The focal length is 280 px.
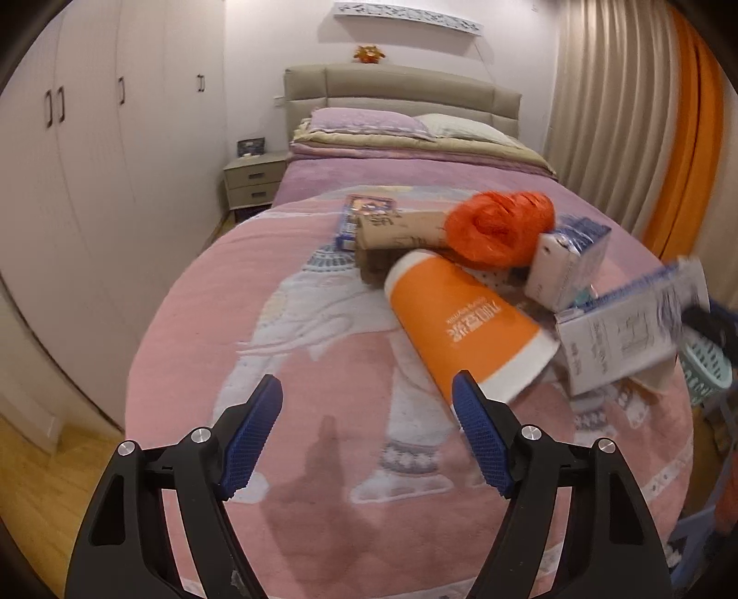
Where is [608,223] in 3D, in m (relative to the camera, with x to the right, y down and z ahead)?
(1.247, -0.426, 1.048)

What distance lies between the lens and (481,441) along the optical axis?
7.9 centimetres

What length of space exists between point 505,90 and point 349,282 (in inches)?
100.12

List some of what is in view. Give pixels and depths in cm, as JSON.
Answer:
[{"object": "orange paper cup", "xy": [466, 322], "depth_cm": 16.0}]

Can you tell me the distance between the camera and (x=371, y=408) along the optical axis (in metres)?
0.167

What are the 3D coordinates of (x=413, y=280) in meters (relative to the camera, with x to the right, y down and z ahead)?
(0.030, -0.017, 0.189)

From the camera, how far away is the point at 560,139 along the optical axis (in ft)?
6.015

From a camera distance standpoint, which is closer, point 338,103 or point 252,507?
point 252,507

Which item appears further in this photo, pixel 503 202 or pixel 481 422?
pixel 503 202

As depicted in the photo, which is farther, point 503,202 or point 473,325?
point 503,202

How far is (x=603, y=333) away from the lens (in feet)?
0.457

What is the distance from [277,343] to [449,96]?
2.298 m

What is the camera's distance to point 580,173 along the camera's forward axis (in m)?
1.704

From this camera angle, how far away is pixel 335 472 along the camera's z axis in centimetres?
13.7

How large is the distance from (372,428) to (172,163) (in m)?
1.594

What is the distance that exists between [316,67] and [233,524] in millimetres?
2265

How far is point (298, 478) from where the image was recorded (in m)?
0.132

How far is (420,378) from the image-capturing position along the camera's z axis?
0.183m
